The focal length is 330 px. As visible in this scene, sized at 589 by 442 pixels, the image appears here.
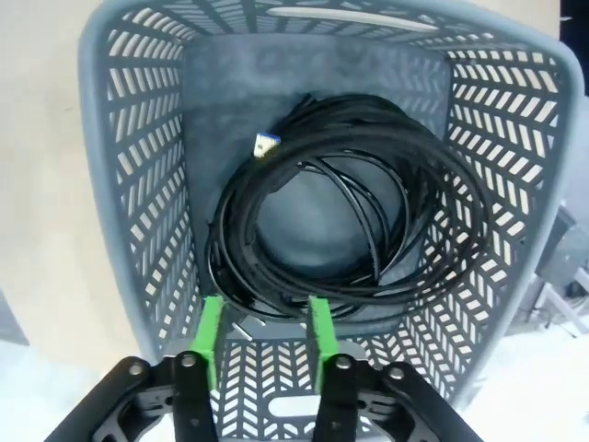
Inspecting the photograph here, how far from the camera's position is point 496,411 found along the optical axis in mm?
1303

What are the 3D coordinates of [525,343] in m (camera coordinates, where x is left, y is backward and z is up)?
(-1.402, -1.605, -0.694)

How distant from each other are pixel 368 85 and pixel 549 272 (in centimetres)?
124.6

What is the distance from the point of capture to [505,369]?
1.491 meters

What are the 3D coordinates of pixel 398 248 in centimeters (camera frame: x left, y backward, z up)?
(-8.6, -27.1, -1.6)

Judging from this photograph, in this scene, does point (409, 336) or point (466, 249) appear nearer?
point (466, 249)

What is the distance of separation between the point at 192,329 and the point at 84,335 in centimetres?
18.0

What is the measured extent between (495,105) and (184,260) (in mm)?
240

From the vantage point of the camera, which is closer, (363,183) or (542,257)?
(363,183)

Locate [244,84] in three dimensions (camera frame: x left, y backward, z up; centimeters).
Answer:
(3.5, -21.6, 10.0)

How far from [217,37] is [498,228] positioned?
0.224 metres

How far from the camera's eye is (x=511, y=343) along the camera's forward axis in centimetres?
162.6

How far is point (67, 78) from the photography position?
0.198 m

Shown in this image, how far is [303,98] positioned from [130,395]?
0.666 ft

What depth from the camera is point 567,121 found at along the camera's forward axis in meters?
0.123

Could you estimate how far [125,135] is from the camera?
13.1cm

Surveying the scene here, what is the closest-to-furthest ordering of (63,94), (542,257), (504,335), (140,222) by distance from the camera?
(140,222), (63,94), (542,257), (504,335)

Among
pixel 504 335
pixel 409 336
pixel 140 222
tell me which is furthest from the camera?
pixel 504 335

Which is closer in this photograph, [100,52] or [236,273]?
[100,52]

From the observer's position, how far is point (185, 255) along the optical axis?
240mm

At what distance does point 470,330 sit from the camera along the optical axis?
8.48 inches

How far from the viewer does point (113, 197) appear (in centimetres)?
12.3

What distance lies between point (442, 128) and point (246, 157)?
0.155m
